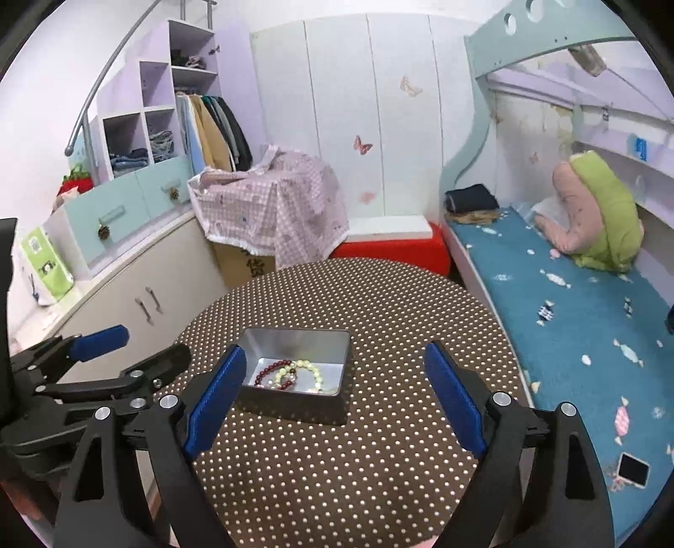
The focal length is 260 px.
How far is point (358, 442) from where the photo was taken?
0.803 feet

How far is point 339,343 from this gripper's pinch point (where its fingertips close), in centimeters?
19.4

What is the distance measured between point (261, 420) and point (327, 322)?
0.643 feet

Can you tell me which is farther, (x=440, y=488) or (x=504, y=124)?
(x=504, y=124)

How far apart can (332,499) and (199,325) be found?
0.40m

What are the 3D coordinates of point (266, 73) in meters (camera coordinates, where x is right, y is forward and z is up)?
(-0.436, 1.266, 1.348)

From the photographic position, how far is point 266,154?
4.778 feet

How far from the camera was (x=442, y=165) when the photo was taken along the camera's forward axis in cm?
146.9

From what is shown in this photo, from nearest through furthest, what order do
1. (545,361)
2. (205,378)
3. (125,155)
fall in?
(205,378), (545,361), (125,155)

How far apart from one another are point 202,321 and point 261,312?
12.8 cm

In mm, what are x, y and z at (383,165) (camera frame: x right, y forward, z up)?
(327, 1545, 745)

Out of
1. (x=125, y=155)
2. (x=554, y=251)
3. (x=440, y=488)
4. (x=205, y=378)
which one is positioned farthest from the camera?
(x=554, y=251)

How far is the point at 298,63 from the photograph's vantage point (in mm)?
1219

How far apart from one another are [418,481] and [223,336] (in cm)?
37.6

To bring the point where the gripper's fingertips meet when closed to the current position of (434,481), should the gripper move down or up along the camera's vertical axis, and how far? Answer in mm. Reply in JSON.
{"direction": "down", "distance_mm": 163}

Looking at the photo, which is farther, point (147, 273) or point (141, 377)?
point (147, 273)

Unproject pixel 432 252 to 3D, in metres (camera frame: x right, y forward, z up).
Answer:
(0.581, 1.440, 0.163)

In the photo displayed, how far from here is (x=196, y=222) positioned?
3.583ft

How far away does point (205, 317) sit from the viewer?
47.9 cm

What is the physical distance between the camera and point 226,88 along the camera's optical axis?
1.27 m

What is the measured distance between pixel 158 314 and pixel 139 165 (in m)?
0.65

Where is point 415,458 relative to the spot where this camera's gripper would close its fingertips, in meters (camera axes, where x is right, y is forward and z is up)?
(0.085, 0.087, -0.148)

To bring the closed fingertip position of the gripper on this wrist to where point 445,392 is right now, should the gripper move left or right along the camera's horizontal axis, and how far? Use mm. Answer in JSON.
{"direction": "right", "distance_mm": 43}

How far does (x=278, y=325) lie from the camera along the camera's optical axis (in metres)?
0.43

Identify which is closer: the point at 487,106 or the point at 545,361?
the point at 545,361

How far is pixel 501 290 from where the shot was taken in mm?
840

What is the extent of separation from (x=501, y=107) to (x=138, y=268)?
2.14m
